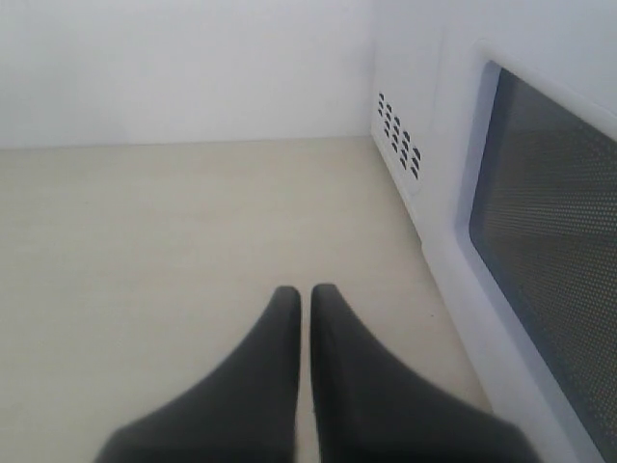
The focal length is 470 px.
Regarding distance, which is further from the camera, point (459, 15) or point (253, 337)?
point (459, 15)

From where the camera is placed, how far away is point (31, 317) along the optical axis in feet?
1.234

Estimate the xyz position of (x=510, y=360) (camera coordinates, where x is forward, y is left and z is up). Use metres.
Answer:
(0.278, -0.118, -0.087)

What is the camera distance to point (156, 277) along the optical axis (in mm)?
418

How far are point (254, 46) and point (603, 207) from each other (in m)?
0.467

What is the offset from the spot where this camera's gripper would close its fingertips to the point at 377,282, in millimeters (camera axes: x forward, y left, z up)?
(293, -60, -31)

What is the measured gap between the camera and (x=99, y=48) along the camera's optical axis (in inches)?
22.60

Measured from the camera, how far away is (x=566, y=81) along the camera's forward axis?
8.24 inches

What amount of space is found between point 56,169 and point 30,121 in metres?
0.085

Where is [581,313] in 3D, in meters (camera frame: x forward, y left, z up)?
(0.225, -0.129, -0.048)

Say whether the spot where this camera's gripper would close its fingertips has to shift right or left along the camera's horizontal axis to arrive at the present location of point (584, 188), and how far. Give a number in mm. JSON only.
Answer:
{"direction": "right", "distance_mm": 125}

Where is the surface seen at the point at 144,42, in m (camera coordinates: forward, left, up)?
(0.573, 0.195, 0.200)

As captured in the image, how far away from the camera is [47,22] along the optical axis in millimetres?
553

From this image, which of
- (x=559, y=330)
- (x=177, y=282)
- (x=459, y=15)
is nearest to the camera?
(x=559, y=330)

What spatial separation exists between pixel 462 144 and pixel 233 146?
1.272ft

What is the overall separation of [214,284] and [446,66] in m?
0.257

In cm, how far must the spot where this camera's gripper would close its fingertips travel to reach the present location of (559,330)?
17.8

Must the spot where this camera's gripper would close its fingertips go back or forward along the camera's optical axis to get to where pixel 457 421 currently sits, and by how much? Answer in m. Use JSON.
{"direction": "back", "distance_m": 0.061}

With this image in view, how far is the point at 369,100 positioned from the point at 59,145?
1.375 feet

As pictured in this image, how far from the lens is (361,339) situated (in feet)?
0.289

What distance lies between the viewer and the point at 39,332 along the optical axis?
36.3 cm

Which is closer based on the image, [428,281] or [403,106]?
[428,281]

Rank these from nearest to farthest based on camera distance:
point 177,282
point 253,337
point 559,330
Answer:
1. point 253,337
2. point 559,330
3. point 177,282

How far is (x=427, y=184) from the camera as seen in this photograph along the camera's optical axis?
15.45 inches

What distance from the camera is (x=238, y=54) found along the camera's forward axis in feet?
1.931

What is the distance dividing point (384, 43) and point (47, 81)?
1.354 ft

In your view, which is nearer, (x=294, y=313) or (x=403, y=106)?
(x=294, y=313)
